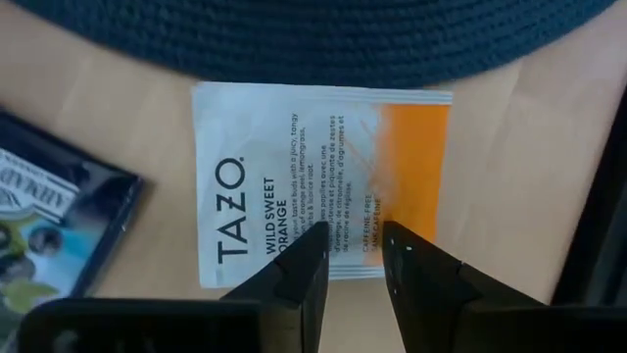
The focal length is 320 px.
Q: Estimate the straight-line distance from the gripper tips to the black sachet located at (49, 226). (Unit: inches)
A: About 3.6 in.
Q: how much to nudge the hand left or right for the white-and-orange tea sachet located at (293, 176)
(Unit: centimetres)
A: Left: 1.8 cm.
